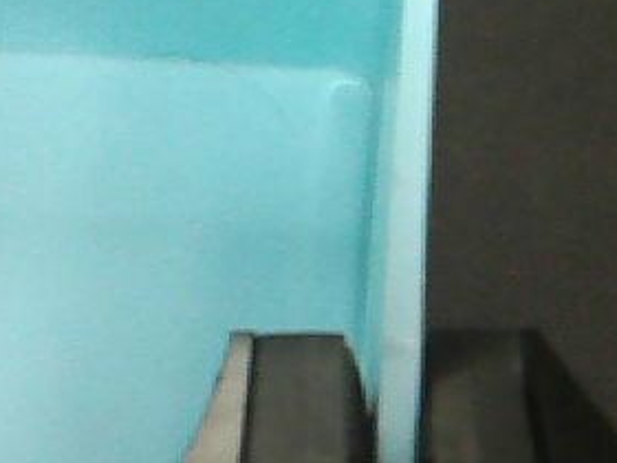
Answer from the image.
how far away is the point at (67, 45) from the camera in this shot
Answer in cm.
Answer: 24.9 cm
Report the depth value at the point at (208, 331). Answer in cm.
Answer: 23.5 cm
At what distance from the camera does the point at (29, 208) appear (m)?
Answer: 0.239 m
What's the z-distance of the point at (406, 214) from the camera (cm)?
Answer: 12.6 cm
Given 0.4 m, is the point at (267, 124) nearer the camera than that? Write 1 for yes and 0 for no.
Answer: 1
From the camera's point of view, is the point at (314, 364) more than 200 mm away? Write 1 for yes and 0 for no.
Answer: 0
